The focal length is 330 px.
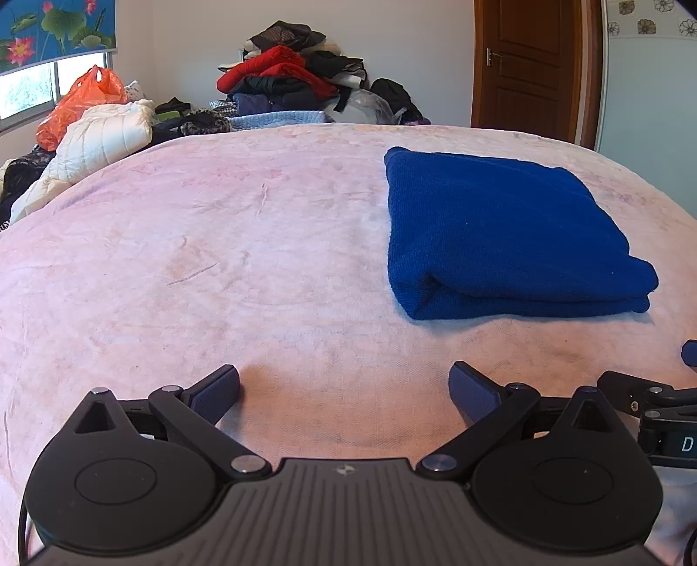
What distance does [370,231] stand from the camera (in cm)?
26.3

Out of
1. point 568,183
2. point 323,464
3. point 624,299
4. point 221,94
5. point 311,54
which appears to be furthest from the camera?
point 221,94

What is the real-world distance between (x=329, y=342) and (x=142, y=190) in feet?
1.328

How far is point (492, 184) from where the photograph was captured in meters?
0.243

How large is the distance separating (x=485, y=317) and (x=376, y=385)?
0.078m

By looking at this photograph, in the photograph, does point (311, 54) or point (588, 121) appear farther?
point (311, 54)

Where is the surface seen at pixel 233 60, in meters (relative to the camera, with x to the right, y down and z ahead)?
(-0.906, -1.849, 2.041)

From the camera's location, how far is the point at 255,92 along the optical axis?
60.47 inches

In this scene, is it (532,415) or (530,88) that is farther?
(530,88)

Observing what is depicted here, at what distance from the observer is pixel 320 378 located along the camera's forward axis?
150mm

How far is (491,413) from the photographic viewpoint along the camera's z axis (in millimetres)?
77

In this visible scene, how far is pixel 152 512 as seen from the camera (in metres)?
0.039

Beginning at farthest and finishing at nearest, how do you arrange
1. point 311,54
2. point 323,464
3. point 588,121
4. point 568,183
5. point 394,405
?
1. point 311,54
2. point 588,121
3. point 568,183
4. point 394,405
5. point 323,464

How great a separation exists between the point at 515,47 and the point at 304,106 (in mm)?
1688

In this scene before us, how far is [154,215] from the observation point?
31.6 cm

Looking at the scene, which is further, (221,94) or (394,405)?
(221,94)

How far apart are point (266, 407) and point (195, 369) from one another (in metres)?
0.047

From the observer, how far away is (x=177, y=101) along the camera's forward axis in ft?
7.266

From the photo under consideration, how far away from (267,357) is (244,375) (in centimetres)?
1.6

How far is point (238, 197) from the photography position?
340 mm

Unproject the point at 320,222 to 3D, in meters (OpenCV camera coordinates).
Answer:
(-0.022, -0.059, 0.281)

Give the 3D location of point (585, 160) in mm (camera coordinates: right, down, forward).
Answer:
(531, -288, 539)

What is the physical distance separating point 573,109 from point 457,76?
1003 mm
